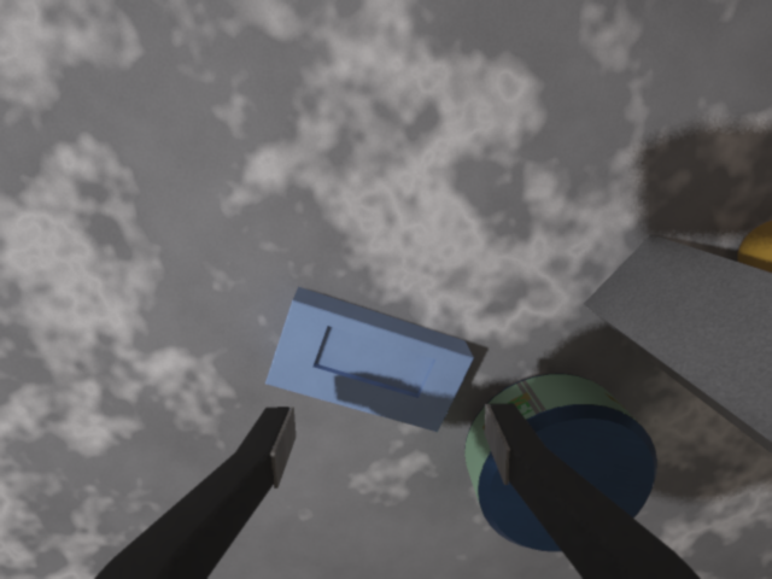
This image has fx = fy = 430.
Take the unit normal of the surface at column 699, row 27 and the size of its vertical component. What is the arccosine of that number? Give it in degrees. 0 degrees
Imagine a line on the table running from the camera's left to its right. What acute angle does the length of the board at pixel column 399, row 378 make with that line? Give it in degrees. 21 degrees
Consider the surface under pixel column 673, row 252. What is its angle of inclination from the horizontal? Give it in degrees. 90 degrees
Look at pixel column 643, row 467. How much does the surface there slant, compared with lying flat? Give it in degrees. 0 degrees
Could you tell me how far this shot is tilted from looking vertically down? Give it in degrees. 19 degrees
